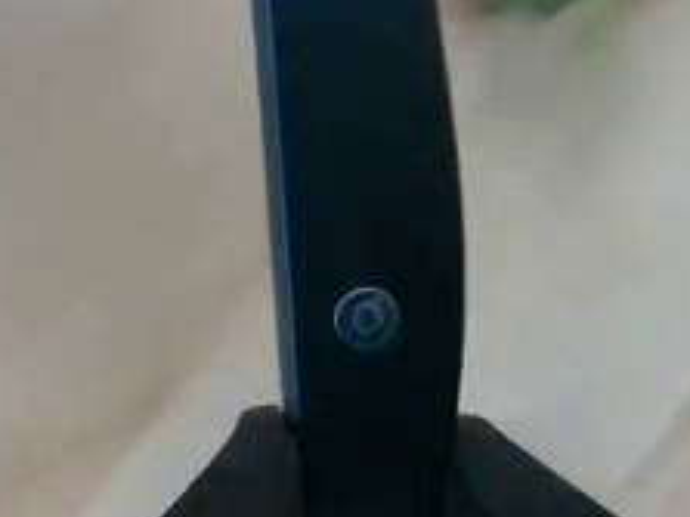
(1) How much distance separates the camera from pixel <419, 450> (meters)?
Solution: ~0.091m
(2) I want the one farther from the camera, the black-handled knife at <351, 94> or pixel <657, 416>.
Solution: Pixel <657, 416>
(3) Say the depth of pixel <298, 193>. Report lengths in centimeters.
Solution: ~8.7cm
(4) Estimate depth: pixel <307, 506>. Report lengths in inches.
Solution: ~3.5in
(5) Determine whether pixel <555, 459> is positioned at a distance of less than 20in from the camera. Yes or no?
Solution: Yes
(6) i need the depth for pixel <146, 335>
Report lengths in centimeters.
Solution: ~17.4cm
